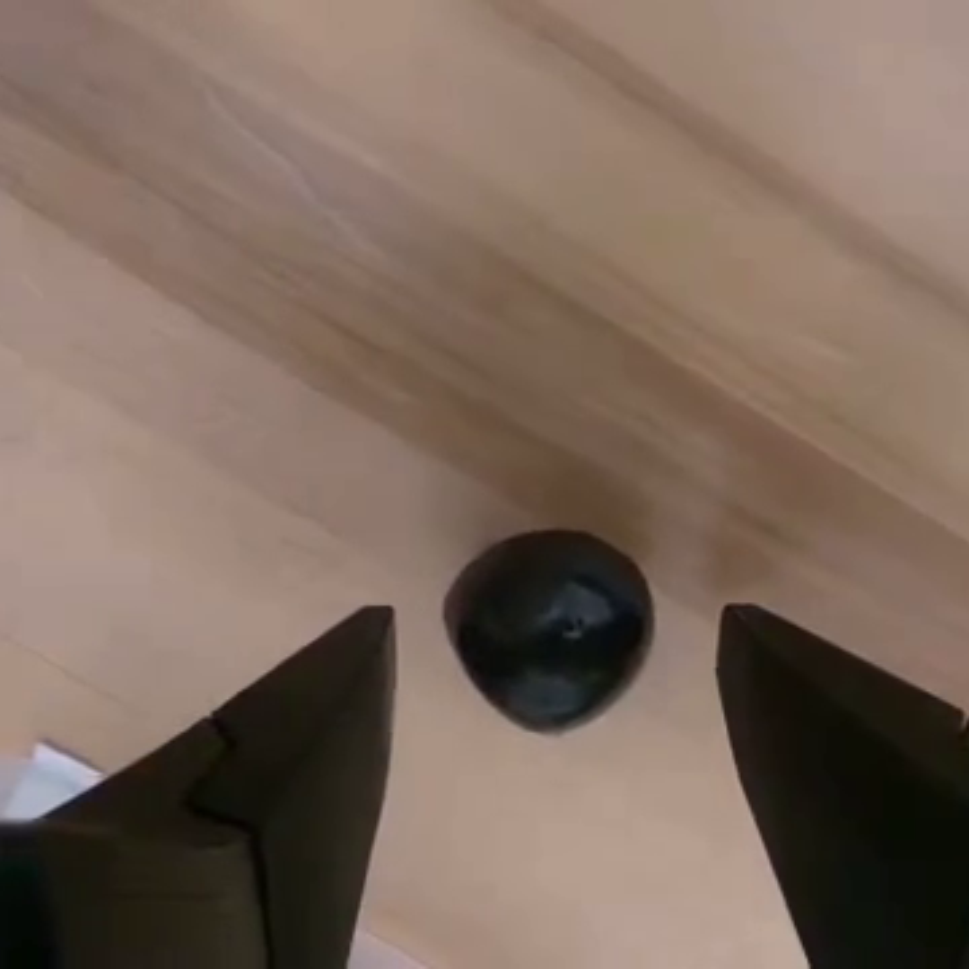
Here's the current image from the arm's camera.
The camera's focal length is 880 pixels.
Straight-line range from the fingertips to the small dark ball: four millimetres.
